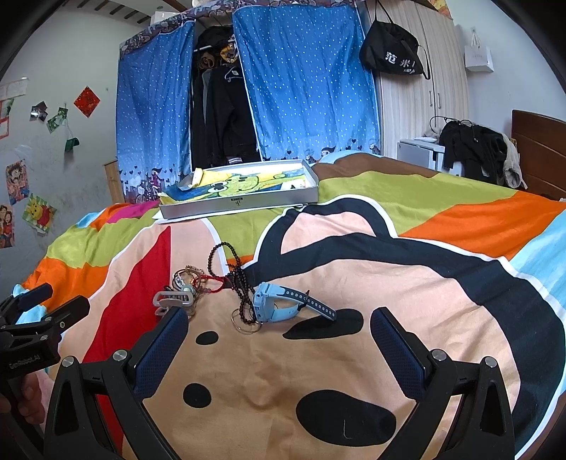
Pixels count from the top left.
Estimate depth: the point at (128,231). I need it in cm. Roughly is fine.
46 centimeters.
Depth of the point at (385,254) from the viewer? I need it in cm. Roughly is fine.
33 centimeters.
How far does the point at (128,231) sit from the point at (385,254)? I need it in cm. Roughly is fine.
58 centimeters.
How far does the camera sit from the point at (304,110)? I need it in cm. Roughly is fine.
97 centimeters.
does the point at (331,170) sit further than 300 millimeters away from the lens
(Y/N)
Y.
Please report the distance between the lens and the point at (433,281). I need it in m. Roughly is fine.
0.24 meters.
